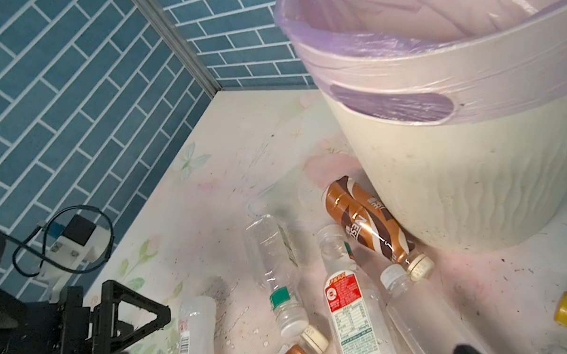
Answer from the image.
Seen from the camera, point (505, 316) lies at a depth of 13 inches.
Point (201, 321) sits 18 inches from the camera.
Point (394, 331) lies at roughly 14 inches from the camera.
Comparing point (346, 93) and point (317, 203), the smaller distance from the camera belongs to point (346, 93).
The distance from the camera to point (177, 83) exceeds that to point (352, 335) by 20 inches.
The 3D distance between point (505, 316) and point (177, 83) comes to 32 inches.
As the crow flies, point (201, 321) to point (346, 93) is 15 inches.
